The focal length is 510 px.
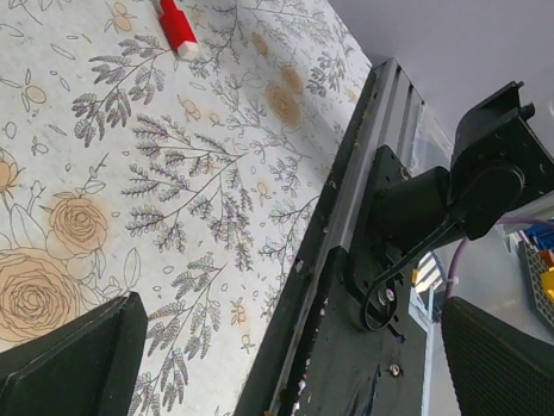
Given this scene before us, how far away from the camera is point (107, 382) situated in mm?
119

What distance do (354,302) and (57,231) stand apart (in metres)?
0.21

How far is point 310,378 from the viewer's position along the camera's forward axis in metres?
0.30

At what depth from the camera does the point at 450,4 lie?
0.63 m

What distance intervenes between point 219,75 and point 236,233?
0.12 meters

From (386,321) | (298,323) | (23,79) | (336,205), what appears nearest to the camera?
(23,79)

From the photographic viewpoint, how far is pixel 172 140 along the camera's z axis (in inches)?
11.75

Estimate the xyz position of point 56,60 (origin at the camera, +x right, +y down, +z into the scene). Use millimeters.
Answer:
(-109, -73, 261)

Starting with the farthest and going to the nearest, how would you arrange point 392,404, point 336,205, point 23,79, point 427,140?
point 427,140 > point 336,205 > point 392,404 > point 23,79

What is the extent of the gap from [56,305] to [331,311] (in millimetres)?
185

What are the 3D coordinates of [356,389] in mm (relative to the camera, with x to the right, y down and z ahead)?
(52, 117, 324)

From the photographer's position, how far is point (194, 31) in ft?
1.19

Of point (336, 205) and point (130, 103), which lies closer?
point (130, 103)

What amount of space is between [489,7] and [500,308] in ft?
1.18

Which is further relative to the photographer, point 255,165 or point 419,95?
point 419,95

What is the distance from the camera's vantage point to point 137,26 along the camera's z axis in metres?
0.32

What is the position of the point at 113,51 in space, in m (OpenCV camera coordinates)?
(-0.091, -0.087, 0.294)

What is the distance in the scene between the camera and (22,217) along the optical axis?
0.697 ft

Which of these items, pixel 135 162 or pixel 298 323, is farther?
pixel 298 323

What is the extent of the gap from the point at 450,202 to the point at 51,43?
27.8cm

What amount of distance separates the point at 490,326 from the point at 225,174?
0.23m

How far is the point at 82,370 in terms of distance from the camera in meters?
0.11

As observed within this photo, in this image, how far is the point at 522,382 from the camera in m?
0.09
